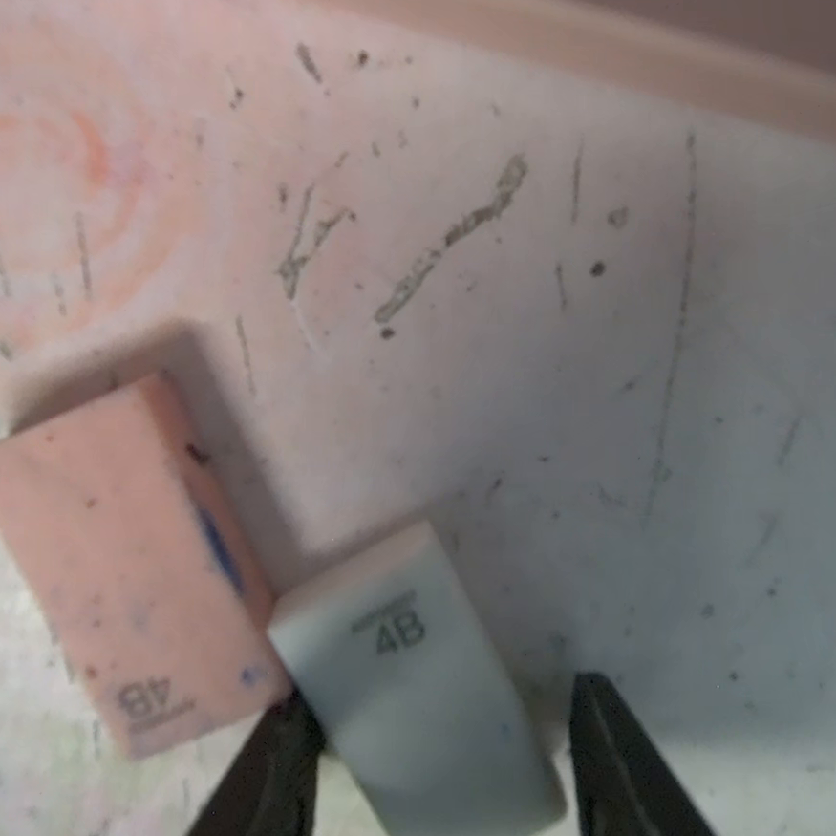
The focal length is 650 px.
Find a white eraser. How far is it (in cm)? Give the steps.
Position in the image: (379, 640)
Edge pixels: (336, 752), (502, 663)
Size in pixels = √((502 - 336)² + (752 - 663)²) = 188 px
Real size ≈ 2.6 cm
Distance = focal length · real size / size in pixels = 650 · 2.6 / 188 = 9.0 cm
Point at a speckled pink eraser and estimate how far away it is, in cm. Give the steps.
Position in the image: (106, 501)
Edge pixels: (63, 414), (218, 727)
Size in pixels = √((218 - 63)² + (727 - 414)²) = 349 px
Real size ≈ 4.4 cm
Distance = focal length · real size / size in pixels = 650 · 4.4 / 349 = 8.2 cm
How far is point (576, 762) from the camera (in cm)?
9.1
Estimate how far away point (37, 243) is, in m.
0.085
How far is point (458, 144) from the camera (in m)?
0.085
